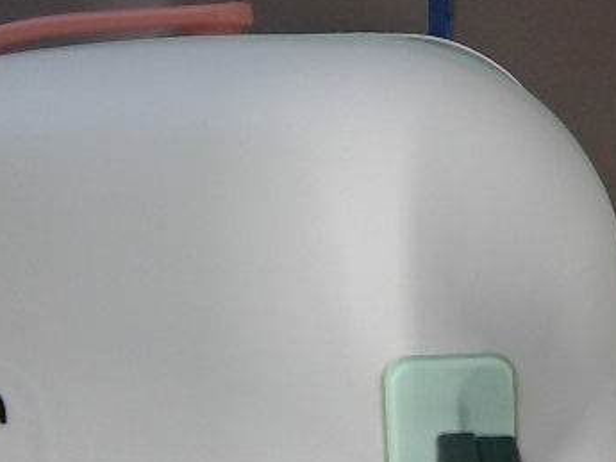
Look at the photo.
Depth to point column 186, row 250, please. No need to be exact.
17 cm

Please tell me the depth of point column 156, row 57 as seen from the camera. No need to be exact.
18 cm

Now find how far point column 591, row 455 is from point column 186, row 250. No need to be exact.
9 cm

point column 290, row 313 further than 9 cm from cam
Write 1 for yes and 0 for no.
1

